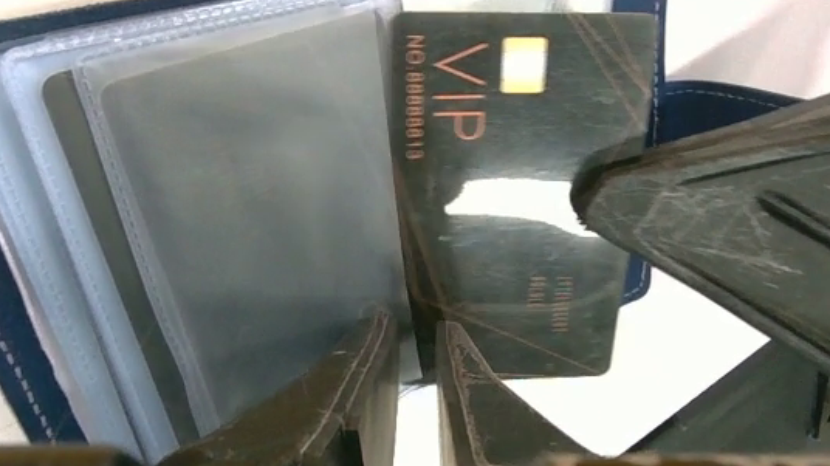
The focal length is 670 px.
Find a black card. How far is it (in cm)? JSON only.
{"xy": [522, 87], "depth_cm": 13.3}
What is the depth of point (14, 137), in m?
0.103
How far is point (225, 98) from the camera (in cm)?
11.7
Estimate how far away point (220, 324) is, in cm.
13.1
